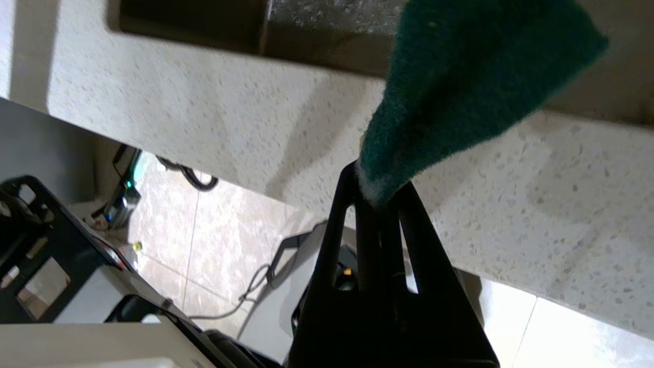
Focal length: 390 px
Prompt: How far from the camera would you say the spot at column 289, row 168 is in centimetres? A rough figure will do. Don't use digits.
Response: twenty-eight centimetres

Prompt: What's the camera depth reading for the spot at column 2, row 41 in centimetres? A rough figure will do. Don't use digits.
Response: forty-seven centimetres

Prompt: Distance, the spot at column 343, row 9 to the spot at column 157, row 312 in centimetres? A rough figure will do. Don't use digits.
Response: forty-one centimetres

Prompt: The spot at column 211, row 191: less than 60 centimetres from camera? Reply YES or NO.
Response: NO

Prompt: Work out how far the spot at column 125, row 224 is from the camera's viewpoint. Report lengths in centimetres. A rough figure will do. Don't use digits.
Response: one hundred seventy-five centimetres

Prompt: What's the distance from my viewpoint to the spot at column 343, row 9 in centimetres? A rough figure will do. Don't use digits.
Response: forty-seven centimetres

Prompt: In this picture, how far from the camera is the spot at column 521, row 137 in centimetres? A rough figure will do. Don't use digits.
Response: twenty-one centimetres

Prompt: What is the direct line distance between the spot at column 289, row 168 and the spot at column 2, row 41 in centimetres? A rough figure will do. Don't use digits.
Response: forty-four centimetres

